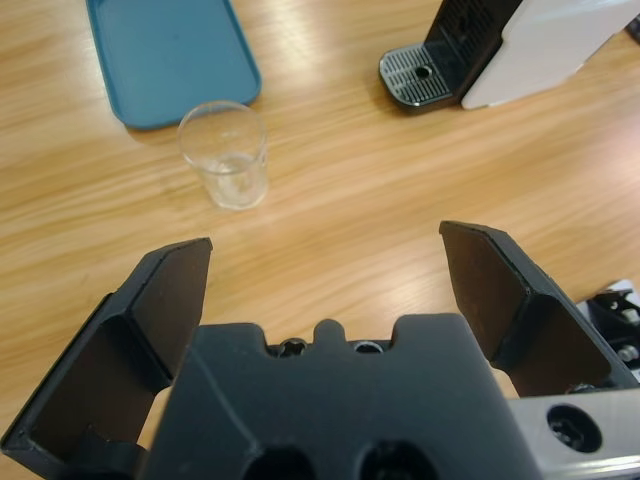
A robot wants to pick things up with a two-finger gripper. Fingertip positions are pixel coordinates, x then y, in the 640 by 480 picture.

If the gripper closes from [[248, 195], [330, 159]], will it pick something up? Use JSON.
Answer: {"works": false, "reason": "slips"}

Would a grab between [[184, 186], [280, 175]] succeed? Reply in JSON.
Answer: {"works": true}

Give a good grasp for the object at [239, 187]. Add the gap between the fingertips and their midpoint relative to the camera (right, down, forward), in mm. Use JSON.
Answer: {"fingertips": [[180, 161], [271, 136]], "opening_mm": 90, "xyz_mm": [-96, -107, 287]}

